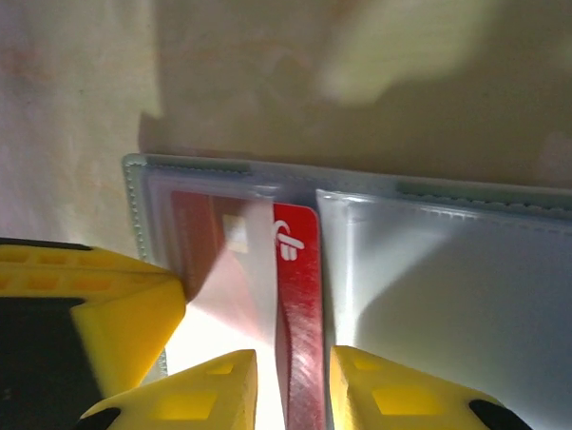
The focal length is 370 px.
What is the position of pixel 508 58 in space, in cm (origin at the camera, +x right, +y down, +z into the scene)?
(3.9, -2.7, 6.4)

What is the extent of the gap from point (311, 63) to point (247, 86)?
0.067 ft

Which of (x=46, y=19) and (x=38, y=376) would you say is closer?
(x=38, y=376)

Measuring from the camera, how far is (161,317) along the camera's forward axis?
11.6 centimetres

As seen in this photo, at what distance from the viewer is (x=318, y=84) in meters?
0.087

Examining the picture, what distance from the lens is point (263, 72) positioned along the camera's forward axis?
0.310ft

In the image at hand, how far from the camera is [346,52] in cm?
8.1

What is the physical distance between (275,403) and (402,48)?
0.112 metres

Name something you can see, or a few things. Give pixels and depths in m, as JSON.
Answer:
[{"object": "red credit card", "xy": [296, 267], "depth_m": 0.098}]

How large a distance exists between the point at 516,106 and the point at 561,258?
1.11 inches

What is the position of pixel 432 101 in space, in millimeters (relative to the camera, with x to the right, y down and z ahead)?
(29, -23, 73)

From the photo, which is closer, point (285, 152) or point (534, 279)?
point (534, 279)

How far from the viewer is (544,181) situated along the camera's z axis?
0.066m

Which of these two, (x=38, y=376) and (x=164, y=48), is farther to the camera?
(x=164, y=48)

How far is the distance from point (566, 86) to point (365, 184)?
0.040 m

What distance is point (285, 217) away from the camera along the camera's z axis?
3.76 inches

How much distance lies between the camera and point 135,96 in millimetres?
128

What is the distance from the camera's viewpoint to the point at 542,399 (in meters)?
0.073
